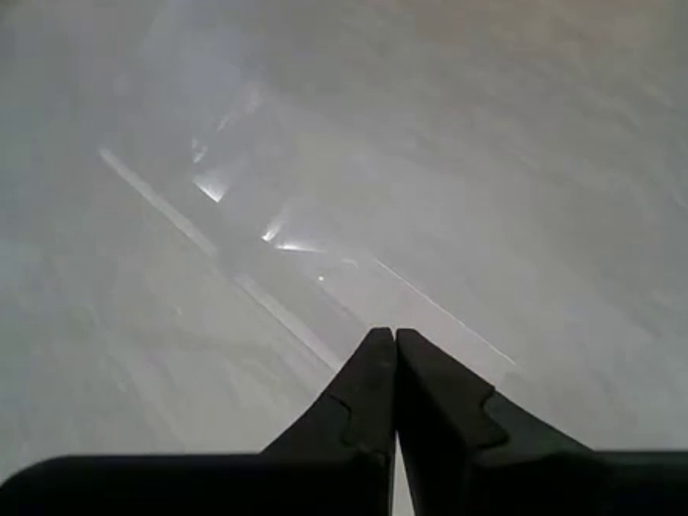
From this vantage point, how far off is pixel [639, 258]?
20.1 centimetres.
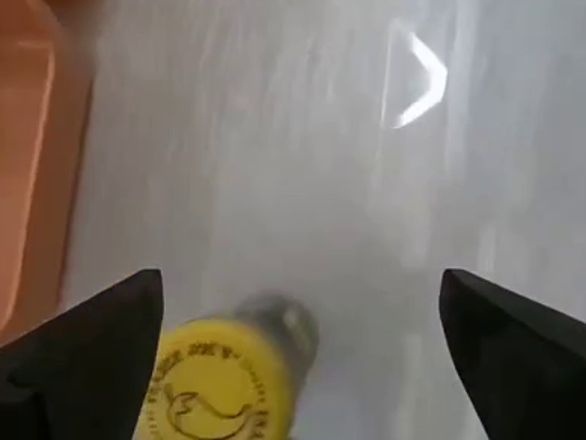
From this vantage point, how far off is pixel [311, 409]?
24.3 centimetres.
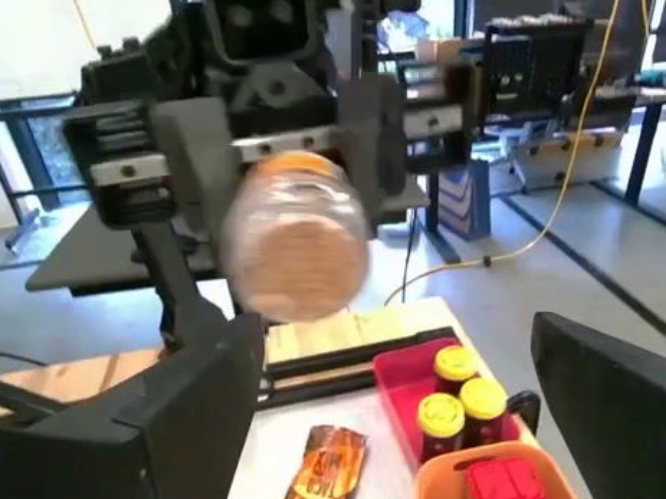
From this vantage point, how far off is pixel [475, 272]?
250.7 centimetres.
